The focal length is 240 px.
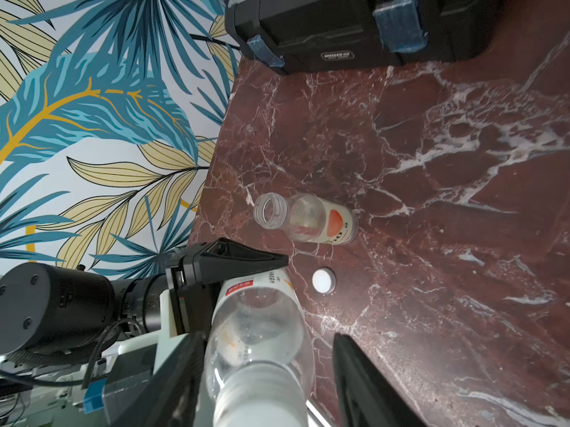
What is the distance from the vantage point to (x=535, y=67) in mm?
310

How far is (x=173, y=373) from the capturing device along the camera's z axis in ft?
0.233

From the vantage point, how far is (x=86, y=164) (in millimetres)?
553

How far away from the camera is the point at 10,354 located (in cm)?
14.0

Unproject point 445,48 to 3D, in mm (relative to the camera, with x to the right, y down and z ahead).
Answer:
(207, -201, 331)

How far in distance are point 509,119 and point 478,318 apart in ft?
0.753

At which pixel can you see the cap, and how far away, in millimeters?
[258,401], 92 millimeters

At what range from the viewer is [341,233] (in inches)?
14.86

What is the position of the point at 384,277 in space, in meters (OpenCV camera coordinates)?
(0.149, 0.090, 0.382)

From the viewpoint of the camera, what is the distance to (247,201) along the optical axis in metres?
0.602

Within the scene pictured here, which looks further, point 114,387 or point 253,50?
point 253,50

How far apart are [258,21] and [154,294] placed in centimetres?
41.2

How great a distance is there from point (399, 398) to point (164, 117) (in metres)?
0.755

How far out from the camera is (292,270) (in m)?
0.490

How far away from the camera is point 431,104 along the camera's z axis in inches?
14.65

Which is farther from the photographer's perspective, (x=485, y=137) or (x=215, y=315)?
(x=485, y=137)

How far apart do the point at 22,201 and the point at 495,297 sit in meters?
0.864

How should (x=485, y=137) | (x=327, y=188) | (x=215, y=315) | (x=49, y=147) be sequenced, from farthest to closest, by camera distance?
(x=49, y=147) > (x=327, y=188) > (x=485, y=137) > (x=215, y=315)
